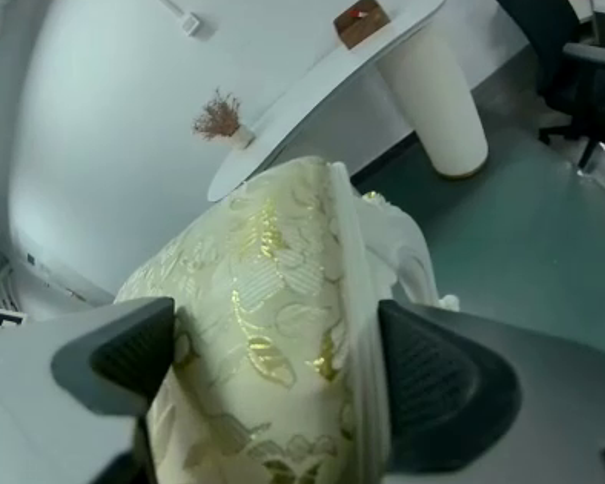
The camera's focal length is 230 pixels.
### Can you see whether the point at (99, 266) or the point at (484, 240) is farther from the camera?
the point at (99, 266)

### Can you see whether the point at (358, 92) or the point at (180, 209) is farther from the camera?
the point at (180, 209)

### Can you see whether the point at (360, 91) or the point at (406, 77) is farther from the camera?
the point at (360, 91)

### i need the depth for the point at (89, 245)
approx. 176.1 cm

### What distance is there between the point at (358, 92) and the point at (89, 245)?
approx. 264.9 cm

